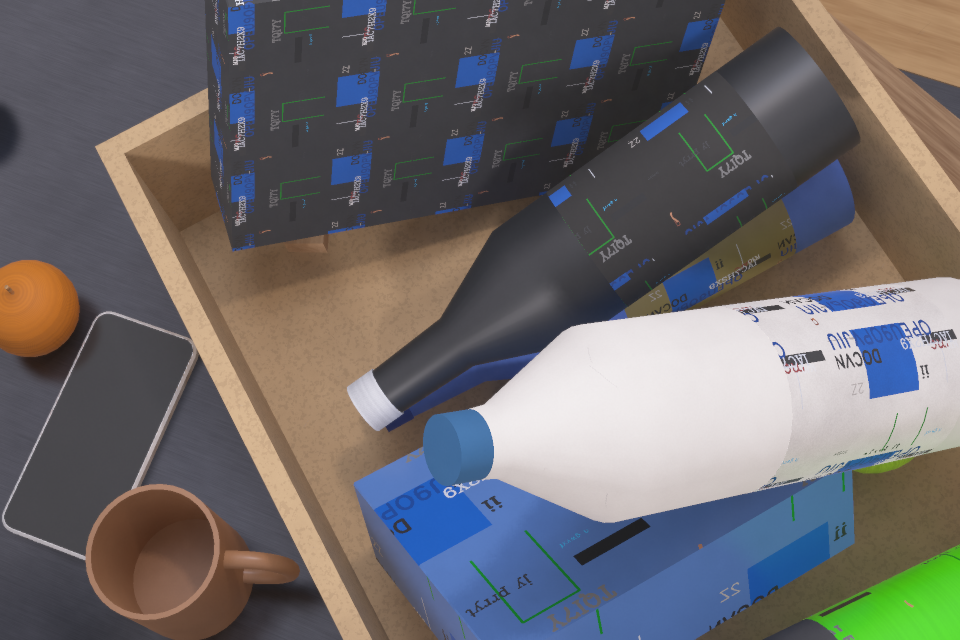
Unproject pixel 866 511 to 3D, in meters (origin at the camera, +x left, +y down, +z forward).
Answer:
(-0.224, 0.111, 0.912)

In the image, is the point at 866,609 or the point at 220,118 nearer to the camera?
the point at 866,609

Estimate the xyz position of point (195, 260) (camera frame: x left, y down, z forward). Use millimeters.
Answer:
(181, -38, 1005)

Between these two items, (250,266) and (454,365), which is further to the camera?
(250,266)

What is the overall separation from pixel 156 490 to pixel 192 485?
0.082 metres

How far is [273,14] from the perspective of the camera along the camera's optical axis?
76.2cm

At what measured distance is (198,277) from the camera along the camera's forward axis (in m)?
0.960

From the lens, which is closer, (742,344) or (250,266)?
(742,344)

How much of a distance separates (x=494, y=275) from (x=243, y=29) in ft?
0.596

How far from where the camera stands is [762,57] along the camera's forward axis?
0.814m

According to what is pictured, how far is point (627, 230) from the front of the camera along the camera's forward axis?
0.813m

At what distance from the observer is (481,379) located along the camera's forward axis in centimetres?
91.7

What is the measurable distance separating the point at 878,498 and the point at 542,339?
0.232m

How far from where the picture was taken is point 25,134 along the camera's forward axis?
1.052 metres

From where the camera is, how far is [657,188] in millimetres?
810

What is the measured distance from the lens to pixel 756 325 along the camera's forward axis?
0.712m

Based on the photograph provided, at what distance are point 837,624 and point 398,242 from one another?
36.8 centimetres
